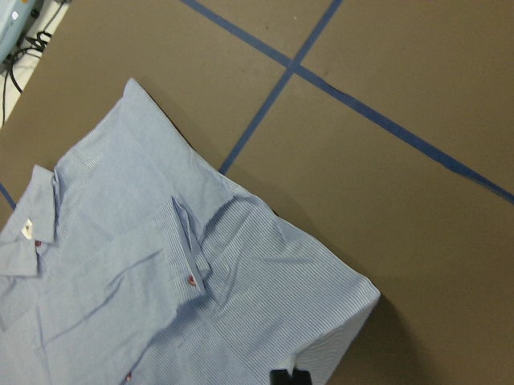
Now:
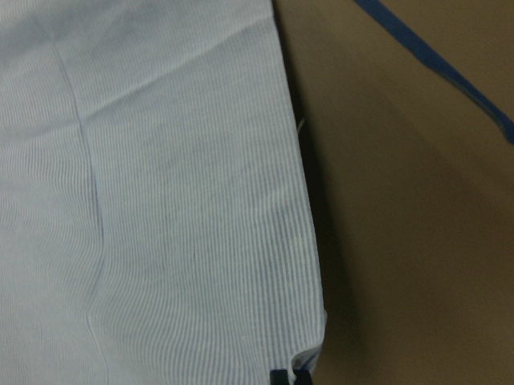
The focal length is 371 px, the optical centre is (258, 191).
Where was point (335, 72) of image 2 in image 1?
[392, 186]
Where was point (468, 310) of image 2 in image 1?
out of view
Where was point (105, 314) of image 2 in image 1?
out of view
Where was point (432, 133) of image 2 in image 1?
[473, 220]
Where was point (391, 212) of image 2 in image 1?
[456, 282]
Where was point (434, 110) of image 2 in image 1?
[471, 204]
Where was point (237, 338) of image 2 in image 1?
out of view
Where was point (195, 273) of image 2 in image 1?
hidden
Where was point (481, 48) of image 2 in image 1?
[494, 158]
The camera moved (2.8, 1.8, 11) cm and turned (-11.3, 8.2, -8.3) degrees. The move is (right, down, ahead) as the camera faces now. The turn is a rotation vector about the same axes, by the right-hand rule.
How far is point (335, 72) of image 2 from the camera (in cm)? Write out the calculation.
Same point in image 1: (392, 186)
Lens distortion: small
Corrected for the turn = (392, 186) rotated by (11.3, -8.2, 8.3) degrees = (341, 129)
Shift in y = 129 - 72 = 57 px
Pixels from centre = 129 - 191 = -62 px
Depth = (focal length * move down - pixels from centre * move ahead) / shift = (371 * 1.8 - (-62) * 11) / 57 = (667.8 - (-682)) / 57 = 1349.8 / 57 = 23.7 cm
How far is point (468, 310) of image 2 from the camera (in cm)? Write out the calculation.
Same point in image 1: out of view, so can't triangulate
Depth by eye ~ 21.7 cm
